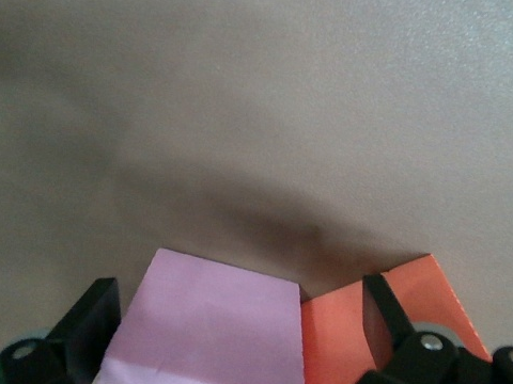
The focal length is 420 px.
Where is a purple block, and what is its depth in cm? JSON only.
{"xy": [206, 322], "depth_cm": 14.1}
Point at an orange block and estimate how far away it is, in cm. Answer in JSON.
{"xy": [337, 354], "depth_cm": 14.9}
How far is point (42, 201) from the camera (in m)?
0.170
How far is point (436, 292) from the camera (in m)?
0.150
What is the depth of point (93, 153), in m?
0.163
